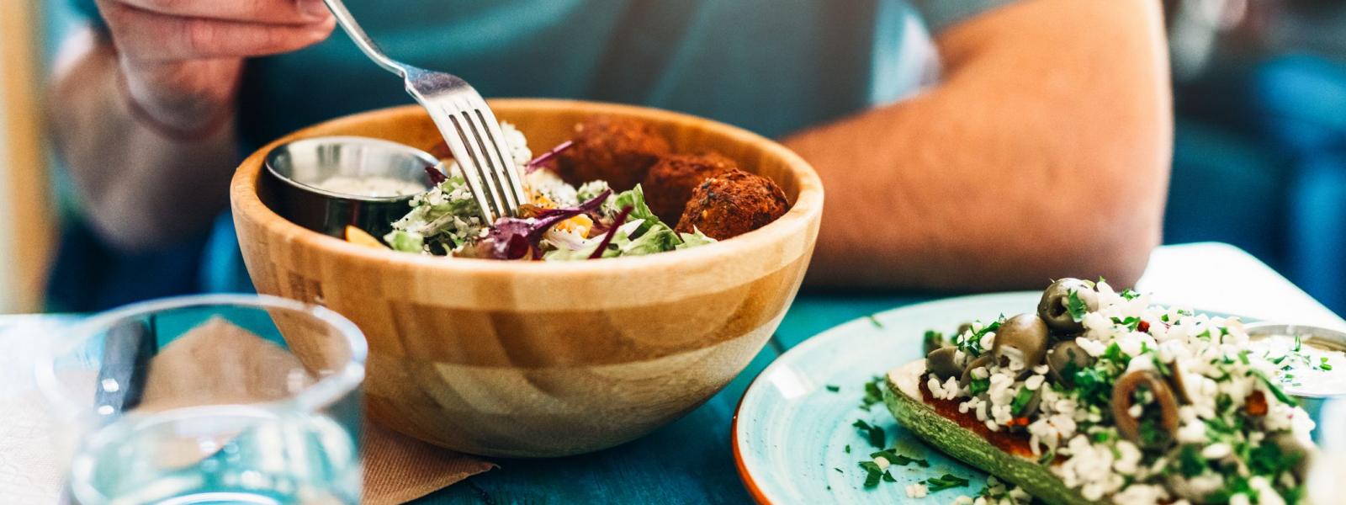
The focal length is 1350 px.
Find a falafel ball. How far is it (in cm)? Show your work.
Position in the image: (612, 152)
Endpoints: (558, 161), (668, 143)
Size in pixels = √((668 - 558)² + (161 - 143)²) = 111 px
True size ≈ 4.9 cm
Depth = focal length · true size / size in pixels = 1350 · 4.9 / 111 = 59.6 cm
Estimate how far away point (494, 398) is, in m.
0.450
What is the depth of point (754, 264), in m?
0.454
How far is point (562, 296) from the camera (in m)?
0.423
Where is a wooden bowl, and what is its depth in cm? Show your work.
Position in the image: (542, 310)
Endpoints: (259, 289), (792, 298)
Size in pixels = √((792 - 259)² + (298 - 289)²) = 533 px
True size ≈ 17.7 cm
Depth = focal length · true size / size in pixels = 1350 · 17.7 / 533 = 44.8 cm
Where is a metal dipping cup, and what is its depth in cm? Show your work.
Position in the image: (349, 162)
Endpoints: (262, 188), (442, 170)
Size in pixels = √((442 - 262)² + (188 - 170)²) = 181 px
True size ≈ 7.2 cm
Depth = focal length · true size / size in pixels = 1350 · 7.2 / 181 = 53.7 cm
